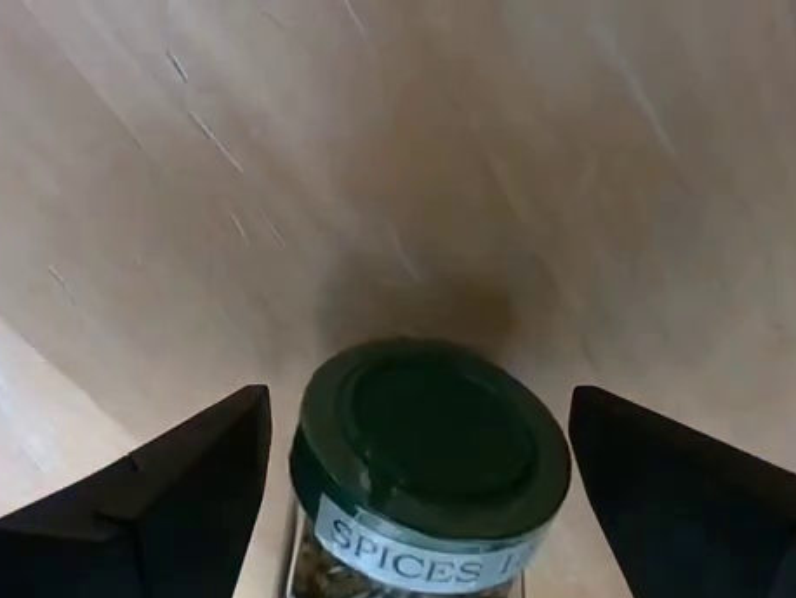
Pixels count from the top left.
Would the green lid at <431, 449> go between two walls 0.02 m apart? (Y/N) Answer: N.
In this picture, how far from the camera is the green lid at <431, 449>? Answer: 0.083 m.
